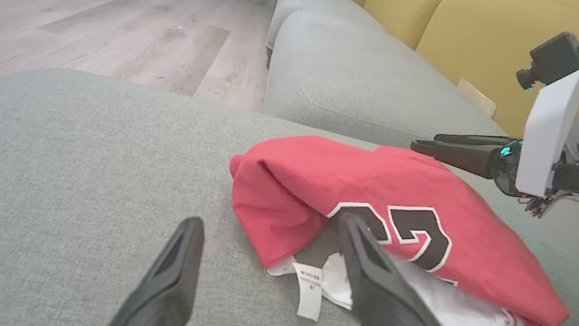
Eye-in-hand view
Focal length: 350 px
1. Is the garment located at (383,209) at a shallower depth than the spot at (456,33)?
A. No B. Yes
B. Yes
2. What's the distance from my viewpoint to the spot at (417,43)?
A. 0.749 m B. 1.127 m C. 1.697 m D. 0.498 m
C. 1.697 m
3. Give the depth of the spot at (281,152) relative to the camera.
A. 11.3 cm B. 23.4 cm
B. 23.4 cm
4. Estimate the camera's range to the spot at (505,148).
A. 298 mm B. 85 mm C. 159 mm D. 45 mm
A. 298 mm
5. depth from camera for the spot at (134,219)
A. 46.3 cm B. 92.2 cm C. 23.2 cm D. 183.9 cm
C. 23.2 cm
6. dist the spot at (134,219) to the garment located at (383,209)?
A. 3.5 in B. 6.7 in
B. 6.7 in
